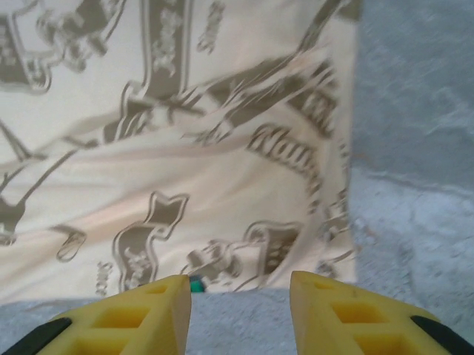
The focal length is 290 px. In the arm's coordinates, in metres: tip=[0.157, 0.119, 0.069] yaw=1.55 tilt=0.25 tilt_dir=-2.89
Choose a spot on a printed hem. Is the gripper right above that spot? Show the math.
Printed hem: at (244, 251)
Spot straight below the gripper: (247, 231)
Offset right in the picture ≈ -0.002 m
Offset up in the picture ≈ -0.010 m
Picture right, in the arm's axes = (cos(yaw), sin(yaw)) = (cos(1.55), sin(1.55)) = (0.021, 1.000)
Picture up, in the arm's axes = (-sin(yaw), cos(yaw)) = (-1.000, 0.021)
Move = offset right × picture right + offset up × picture up = -0.002 × (0.021, 1.000) + (-0.010) × (-1.000, 0.021) = (0.010, -0.002) m
New position = tip + move = (0.157, 0.119) + (0.010, -0.002) = (0.167, 0.117) m
Length of the move = √(0.010² + (-0.002)²) = 0.010 m
Lined up (within 0.02 m)? 0.010 < 0.02, so yes
